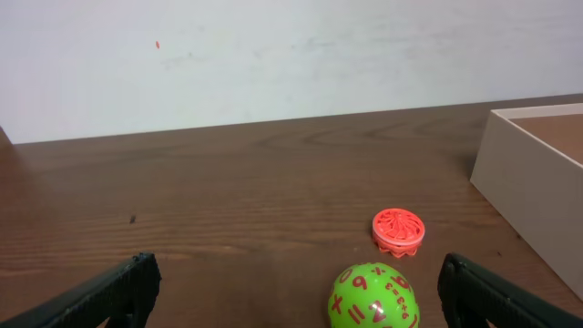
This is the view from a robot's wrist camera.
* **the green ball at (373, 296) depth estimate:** 0.20 meters
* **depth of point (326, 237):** 0.33 meters
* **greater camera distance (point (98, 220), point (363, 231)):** point (98, 220)
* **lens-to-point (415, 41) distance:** 0.54 meters
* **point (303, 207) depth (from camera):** 0.38 meters
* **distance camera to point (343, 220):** 0.35 meters
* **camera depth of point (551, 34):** 0.54 meters
